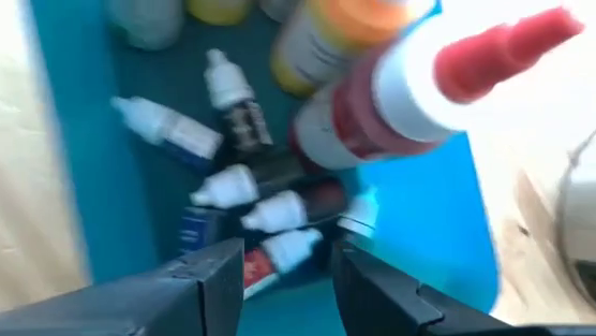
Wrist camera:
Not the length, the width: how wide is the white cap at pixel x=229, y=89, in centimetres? About 1.6 cm.
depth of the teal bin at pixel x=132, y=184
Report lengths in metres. It's 0.159 m away.
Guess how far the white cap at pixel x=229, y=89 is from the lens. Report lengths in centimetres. It's 14.7 cm away.
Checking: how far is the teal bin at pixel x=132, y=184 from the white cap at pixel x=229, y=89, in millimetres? 62 mm or so.
